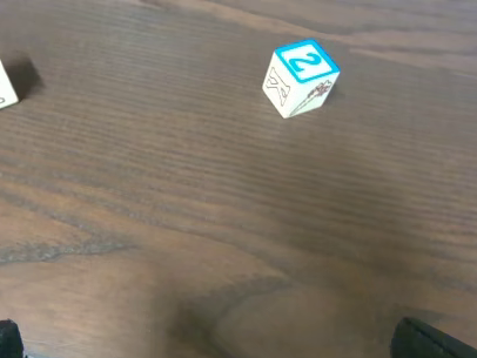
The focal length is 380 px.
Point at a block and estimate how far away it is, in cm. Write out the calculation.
Location: (302, 71)
Opposite edges: (269, 99), (327, 55)
Span in the image = sqrt((327 - 269)^2 + (99 - 55)^2) = 73 px
True span: about 4.1 cm
Depth = focal length * true span / span in the image = 380 * 4.1 / 73 = 21.3 cm
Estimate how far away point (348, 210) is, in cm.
21.3
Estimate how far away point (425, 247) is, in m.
0.21
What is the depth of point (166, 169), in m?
0.21
